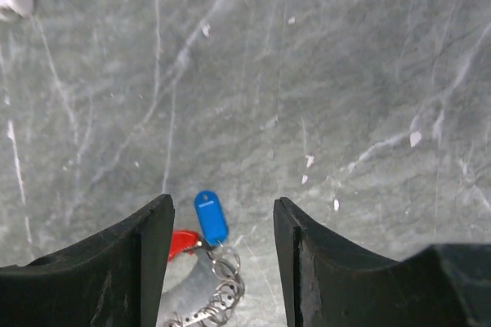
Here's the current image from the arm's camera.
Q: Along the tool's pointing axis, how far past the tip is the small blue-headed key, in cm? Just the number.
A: 6.9
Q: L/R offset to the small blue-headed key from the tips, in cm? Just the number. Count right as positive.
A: -2.1
